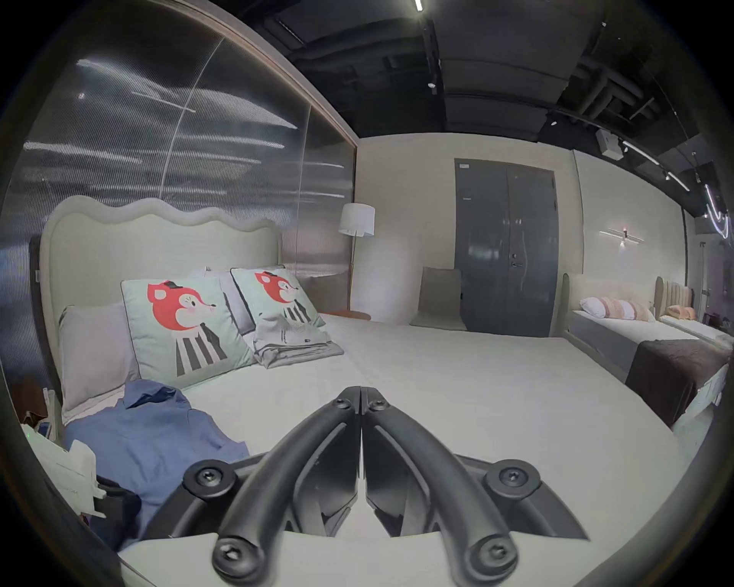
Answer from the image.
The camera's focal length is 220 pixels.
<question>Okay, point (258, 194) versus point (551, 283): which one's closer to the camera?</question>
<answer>point (258, 194)</answer>
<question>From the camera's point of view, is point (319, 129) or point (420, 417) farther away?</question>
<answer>point (319, 129)</answer>
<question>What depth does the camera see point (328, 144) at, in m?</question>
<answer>2.08</answer>
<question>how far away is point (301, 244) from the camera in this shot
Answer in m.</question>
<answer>1.86</answer>
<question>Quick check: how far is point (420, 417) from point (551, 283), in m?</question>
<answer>2.83</answer>
